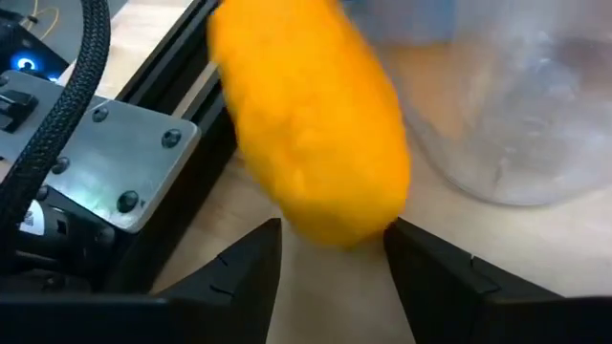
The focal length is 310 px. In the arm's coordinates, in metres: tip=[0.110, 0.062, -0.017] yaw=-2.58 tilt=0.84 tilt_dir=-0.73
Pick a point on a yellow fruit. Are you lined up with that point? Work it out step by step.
Yellow fruit: at (311, 96)
Where the gripper would land if lowered vertically: (337, 228)
Offset right in the image ≈ 0.002 m
Offset up in the image ≈ 0.029 m
Image right, in the arm's axes = (cos(yaw), sin(yaw)) = (cos(-2.58), sin(-2.58)) = (-0.846, -0.533)
Image up, in the arm's axes = (-sin(yaw), cos(yaw)) = (0.533, -0.846)
Move = offset right × image right + offset up × image up = 0.002 × (-0.846, -0.533) + 0.029 × (0.533, -0.846) = (0.014, -0.026) m
New position = tip + move = (0.110, 0.062) + (0.014, -0.026) = (0.124, 0.036) m
Length of the move = √(0.014² + (-0.026)²) = 0.030 m
Lined up (within 0.02 m)? 0.030 ≥ 0.02, so no
